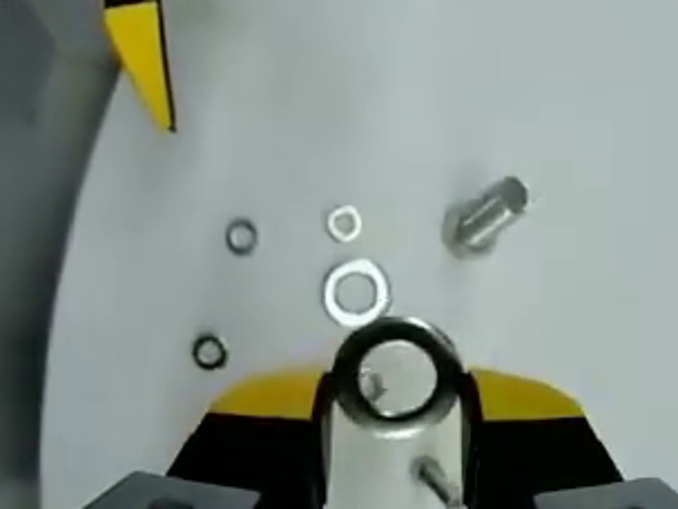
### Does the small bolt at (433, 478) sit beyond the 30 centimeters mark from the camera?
no

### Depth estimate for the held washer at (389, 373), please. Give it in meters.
0.242 meters

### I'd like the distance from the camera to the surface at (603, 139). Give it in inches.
10.7 inches

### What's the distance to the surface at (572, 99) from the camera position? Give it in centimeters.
27.6 centimeters

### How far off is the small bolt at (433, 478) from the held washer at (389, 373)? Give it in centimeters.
6.0 centimeters

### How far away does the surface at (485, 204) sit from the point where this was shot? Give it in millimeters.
202 millimeters

